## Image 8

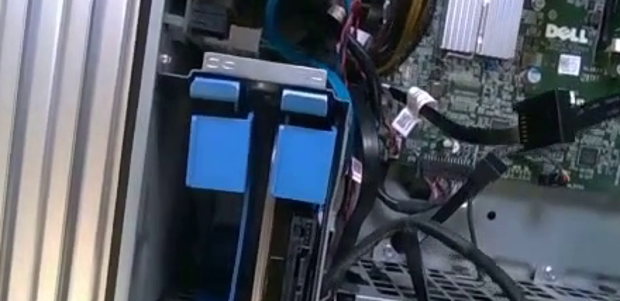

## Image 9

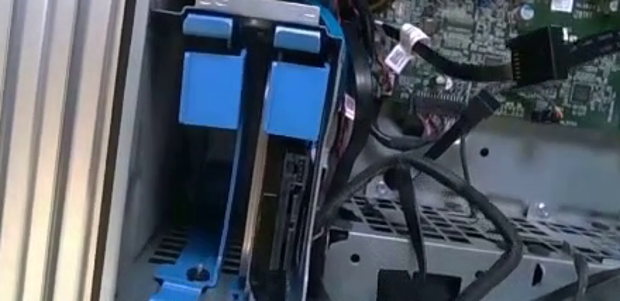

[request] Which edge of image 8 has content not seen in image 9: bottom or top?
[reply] top
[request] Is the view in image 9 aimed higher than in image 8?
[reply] no
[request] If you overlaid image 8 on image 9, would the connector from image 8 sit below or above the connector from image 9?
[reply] below
